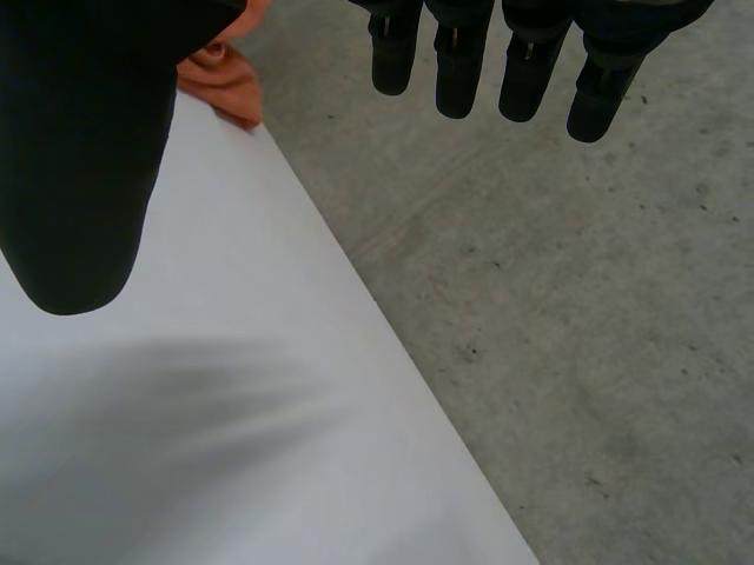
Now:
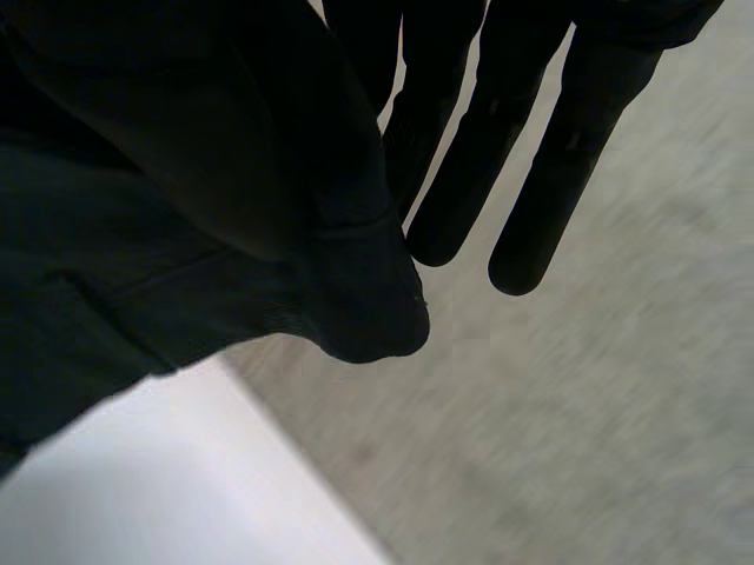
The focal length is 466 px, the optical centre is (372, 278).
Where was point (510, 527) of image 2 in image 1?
[612, 457]
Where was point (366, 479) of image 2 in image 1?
[465, 381]
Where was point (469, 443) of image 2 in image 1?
[586, 366]
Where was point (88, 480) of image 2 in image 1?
[244, 294]
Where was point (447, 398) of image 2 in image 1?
[572, 317]
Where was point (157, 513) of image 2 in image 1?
[300, 345]
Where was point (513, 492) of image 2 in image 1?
[623, 424]
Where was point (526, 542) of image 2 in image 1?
[625, 474]
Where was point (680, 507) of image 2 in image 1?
out of view
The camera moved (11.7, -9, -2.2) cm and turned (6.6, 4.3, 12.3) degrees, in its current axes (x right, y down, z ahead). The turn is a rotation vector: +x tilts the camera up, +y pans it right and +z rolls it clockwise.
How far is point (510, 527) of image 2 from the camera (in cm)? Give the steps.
In image 1: (612, 457)
Lens distortion: small
Without the rotation = (612, 457) rotated by (-6.6, -4.3, -12.3) degrees = (617, 460)
Parallax in x = 617 − 510 = 107 px
Pixels from centre = 617 − 372 = 245 px
Depth = (focal length × move right − pixels from centre × move ahead) ÷ parallax = (466 × 11.7 − 245 × (-2.2)) ÷ 107 = (5452.2 − (-539)) ÷ 107 = 5991.2 ÷ 107 = 56.0 cm
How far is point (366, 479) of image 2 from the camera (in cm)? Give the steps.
In image 1: (465, 381)
Lens distortion: small
Without the rotation = (465, 381) rotated by (-6.6, -4.3, -12.3) degrees = (457, 418)
Parallax in x = 457 − 366 = 91 px
Pixels from centre = 457 − 372 = 85 px
Depth = (focal length × move right − pixels from centre × move ahead) ÷ parallax = (466 × 11.7 − 85 × (-2.2)) ÷ 91 = (5452.2 − (-187)) ÷ 91 = 5639.2 ÷ 91 = 62.0 cm
